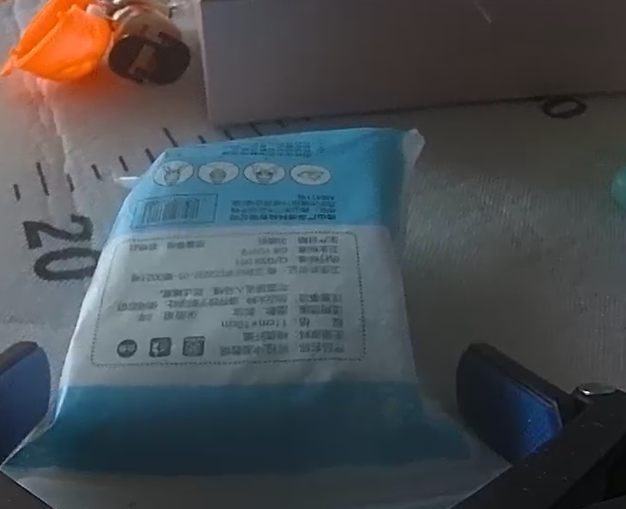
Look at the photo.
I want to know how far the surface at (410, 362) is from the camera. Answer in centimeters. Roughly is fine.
The camera is 12 cm from the surface at (410, 362).
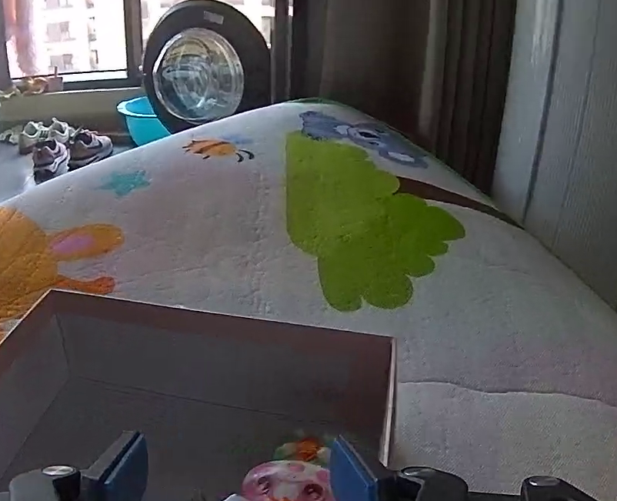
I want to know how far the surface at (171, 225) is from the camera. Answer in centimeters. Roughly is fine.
The camera is 48 cm from the surface at (171, 225).
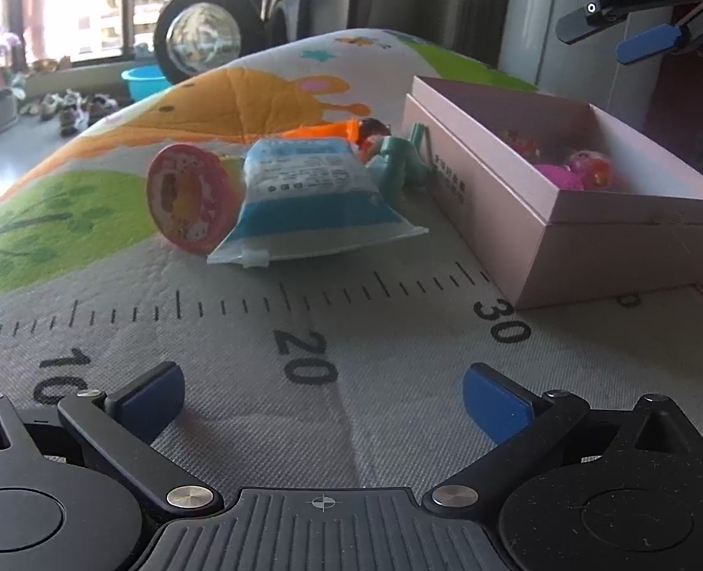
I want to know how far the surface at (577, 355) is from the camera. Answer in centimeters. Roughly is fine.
The camera is 20 cm from the surface at (577, 355).
